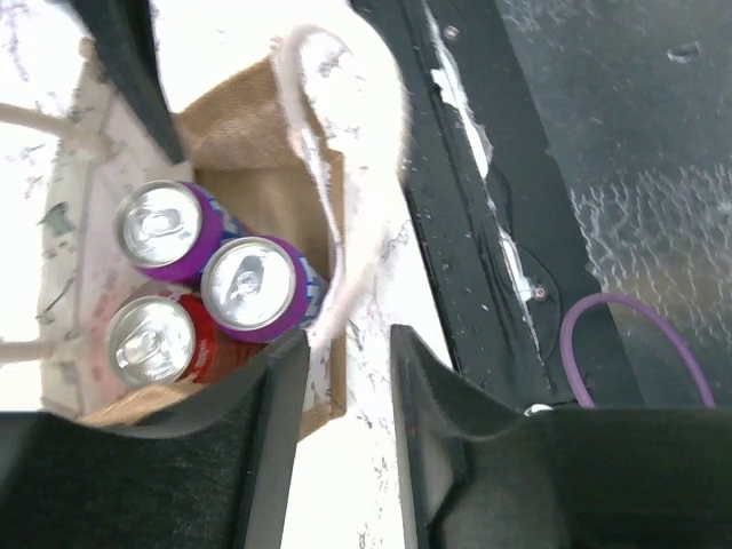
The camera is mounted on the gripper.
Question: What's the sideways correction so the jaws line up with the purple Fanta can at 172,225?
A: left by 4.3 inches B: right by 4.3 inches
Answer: A

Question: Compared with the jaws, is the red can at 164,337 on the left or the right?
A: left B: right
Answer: A

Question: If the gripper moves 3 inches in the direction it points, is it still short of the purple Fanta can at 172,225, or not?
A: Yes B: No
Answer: A

